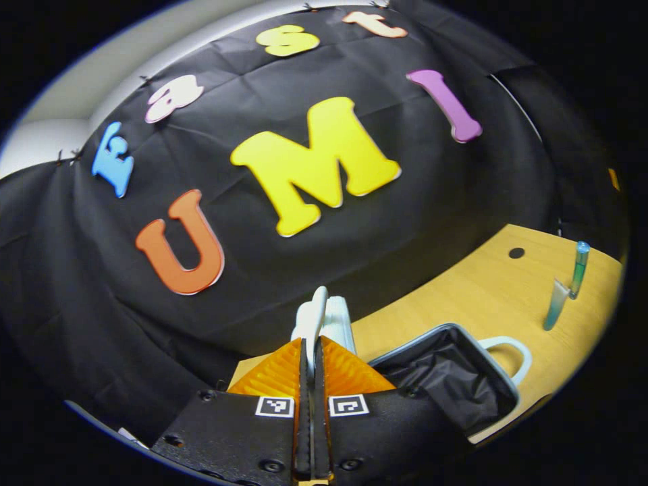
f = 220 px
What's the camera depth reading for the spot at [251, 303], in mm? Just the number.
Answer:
543
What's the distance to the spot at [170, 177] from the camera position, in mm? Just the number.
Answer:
406
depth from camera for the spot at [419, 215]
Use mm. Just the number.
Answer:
488
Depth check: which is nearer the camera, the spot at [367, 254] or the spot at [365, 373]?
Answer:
spot at [365, 373]
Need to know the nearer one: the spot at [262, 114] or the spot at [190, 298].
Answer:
spot at [262, 114]
